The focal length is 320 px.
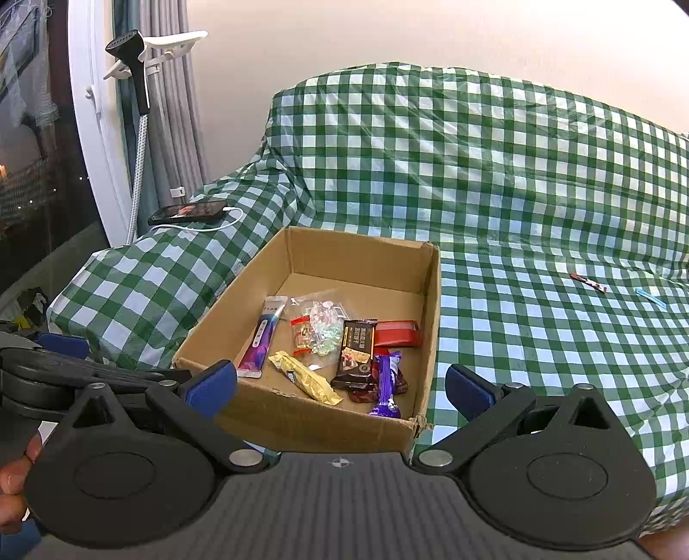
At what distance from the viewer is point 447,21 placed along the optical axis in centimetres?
61.2

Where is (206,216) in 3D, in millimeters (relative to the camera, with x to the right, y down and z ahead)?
(-241, -129, 533)

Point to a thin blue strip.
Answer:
[649,297]

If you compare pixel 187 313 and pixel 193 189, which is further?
pixel 193 189

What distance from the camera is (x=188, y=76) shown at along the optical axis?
0.852 m

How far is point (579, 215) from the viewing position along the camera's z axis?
2.078 ft

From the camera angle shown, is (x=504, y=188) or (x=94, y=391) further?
(x=504, y=188)

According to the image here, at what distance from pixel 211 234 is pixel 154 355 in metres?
0.244

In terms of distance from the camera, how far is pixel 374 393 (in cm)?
38.9

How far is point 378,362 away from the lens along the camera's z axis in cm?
41.5

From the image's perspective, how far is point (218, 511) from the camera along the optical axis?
1.57 inches

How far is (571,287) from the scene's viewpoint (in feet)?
1.927

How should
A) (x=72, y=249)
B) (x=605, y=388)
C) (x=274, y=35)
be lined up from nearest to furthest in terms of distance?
(x=605, y=388) < (x=274, y=35) < (x=72, y=249)

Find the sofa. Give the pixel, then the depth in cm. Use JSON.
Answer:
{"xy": [495, 172], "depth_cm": 66.2}

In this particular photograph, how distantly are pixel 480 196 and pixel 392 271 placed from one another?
0.339 metres

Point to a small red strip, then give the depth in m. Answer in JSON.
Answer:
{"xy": [588, 282], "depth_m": 0.589}

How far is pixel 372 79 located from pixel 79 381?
2.661 feet

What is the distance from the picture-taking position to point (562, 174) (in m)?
0.616

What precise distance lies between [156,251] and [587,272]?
2.987ft

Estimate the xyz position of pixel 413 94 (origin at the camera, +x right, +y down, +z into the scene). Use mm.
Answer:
(171, -457, 649)
